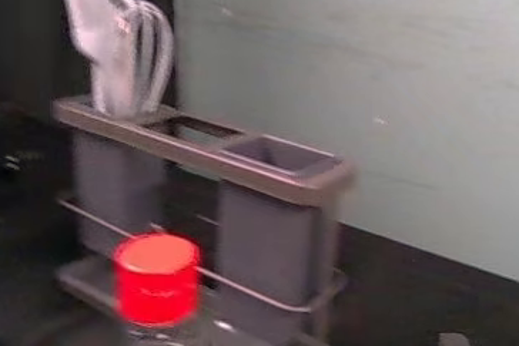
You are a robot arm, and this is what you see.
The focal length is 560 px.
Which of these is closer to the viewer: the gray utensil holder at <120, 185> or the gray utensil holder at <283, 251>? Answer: The gray utensil holder at <283, 251>
